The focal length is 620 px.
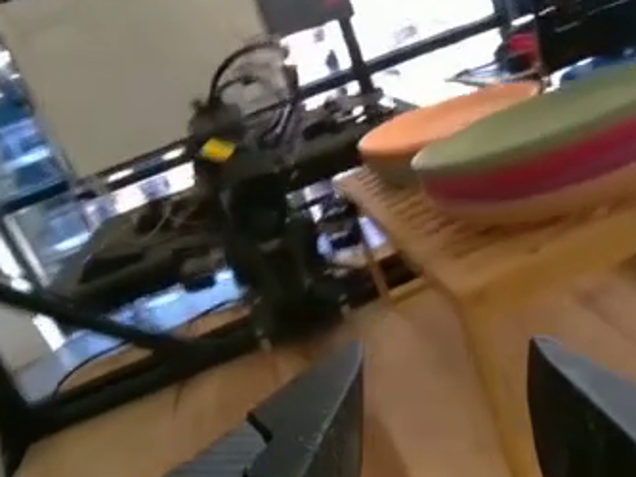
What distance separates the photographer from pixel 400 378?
601mm

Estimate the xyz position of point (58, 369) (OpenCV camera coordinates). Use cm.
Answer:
(-37.7, 19.3, 94.8)

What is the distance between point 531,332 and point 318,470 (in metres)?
0.565

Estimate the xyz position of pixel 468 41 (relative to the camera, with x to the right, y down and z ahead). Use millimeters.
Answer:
(838, -1090, 3375)

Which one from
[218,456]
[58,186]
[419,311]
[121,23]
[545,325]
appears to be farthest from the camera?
[58,186]

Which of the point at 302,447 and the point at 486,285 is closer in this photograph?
the point at 302,447

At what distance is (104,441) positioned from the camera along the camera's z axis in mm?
714

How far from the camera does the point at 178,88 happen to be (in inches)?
135.72

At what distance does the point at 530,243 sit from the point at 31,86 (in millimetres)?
3452

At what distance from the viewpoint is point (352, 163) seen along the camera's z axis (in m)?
1.098

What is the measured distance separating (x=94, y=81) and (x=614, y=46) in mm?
2538

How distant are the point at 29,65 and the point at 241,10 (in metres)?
1.100

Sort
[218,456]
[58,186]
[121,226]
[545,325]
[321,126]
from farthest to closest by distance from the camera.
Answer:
[58,186]
[121,226]
[321,126]
[545,325]
[218,456]

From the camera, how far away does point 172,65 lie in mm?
3407

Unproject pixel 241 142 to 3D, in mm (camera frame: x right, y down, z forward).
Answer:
(-72, -94, 621)

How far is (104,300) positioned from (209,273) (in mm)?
579

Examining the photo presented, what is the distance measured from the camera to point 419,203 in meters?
0.525

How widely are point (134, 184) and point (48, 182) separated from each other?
504mm

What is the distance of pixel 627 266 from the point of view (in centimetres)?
62.7

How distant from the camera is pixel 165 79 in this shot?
341.8 centimetres

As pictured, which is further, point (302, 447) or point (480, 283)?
point (480, 283)

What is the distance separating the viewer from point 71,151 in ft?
11.366
